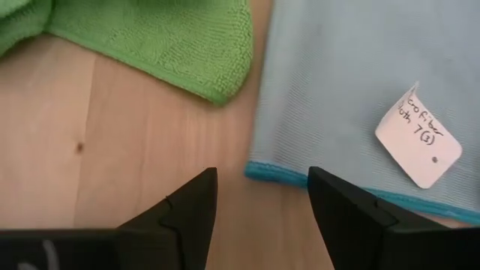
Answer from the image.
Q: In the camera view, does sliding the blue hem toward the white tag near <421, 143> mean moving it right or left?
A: right
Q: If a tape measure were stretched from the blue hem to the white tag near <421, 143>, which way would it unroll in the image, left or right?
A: right
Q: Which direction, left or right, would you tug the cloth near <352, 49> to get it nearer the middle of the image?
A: left
